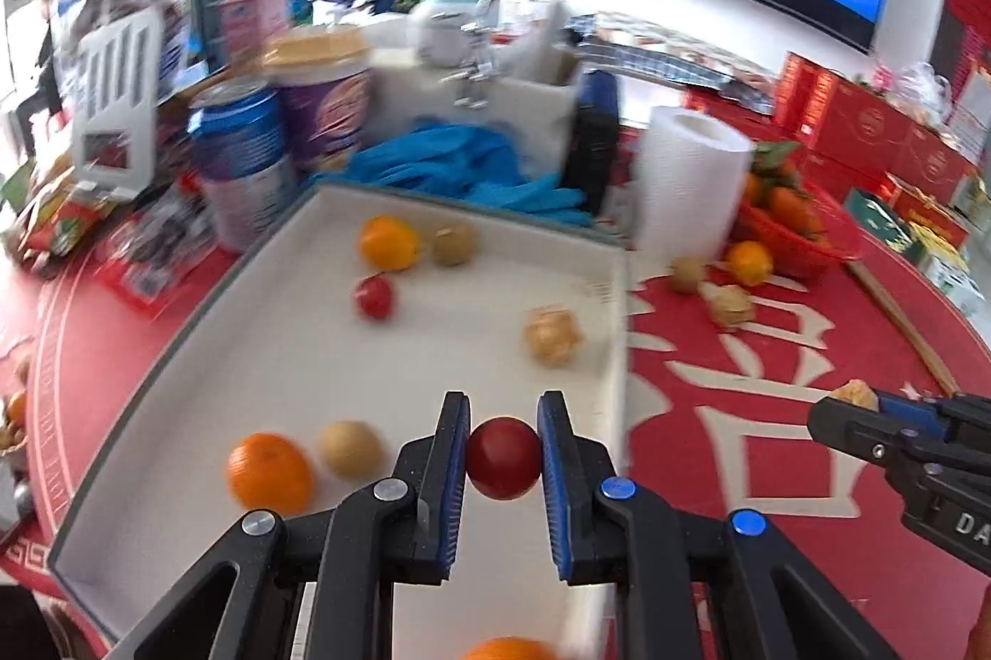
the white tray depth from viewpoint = 21 cm
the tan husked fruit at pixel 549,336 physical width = 3 cm
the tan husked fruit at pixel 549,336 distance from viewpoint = 21 cm
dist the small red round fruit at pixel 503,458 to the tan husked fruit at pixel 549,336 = 11 cm
